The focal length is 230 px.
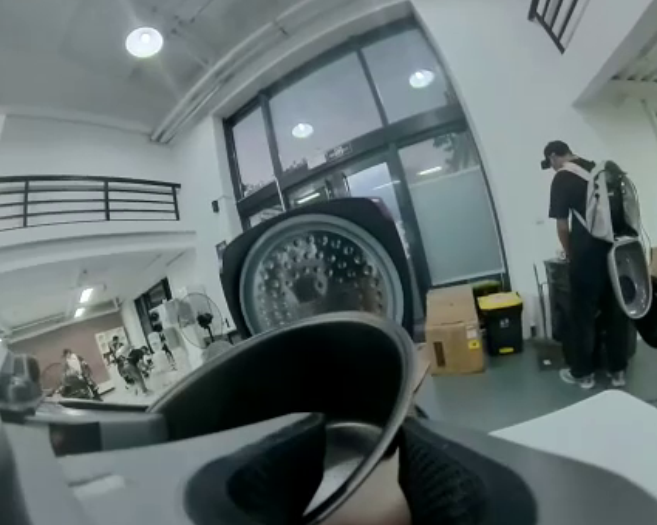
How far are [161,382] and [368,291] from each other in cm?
591.6

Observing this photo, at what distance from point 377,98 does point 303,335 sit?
3.374 meters

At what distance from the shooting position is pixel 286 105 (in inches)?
131.38

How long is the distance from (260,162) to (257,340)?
12.808ft

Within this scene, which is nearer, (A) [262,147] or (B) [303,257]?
(B) [303,257]

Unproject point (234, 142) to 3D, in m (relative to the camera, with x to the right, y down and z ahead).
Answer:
(-1.632, -2.079, 3.852)

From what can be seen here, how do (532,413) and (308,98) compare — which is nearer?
(532,413)

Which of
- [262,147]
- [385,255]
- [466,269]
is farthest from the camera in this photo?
[262,147]

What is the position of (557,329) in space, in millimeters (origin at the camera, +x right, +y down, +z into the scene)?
(1899, 488, 1345)

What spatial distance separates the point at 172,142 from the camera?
4.116 metres

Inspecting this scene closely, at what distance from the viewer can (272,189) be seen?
3416mm

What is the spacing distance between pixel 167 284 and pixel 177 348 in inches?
66.33

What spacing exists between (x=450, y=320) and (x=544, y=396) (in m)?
0.975

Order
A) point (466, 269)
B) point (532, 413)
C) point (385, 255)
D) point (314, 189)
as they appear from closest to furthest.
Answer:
point (385, 255), point (532, 413), point (466, 269), point (314, 189)

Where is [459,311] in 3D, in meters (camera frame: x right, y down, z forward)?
(1.199, 0.420, 1.889)

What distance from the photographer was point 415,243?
2.610 metres

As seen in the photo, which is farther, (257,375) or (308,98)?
(308,98)

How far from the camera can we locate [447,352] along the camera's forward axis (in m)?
1.714

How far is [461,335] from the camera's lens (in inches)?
65.01

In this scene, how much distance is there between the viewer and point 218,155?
144.03 inches

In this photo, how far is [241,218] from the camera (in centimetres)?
376.6

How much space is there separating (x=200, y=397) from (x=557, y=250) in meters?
2.764

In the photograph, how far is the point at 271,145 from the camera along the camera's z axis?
3.436m
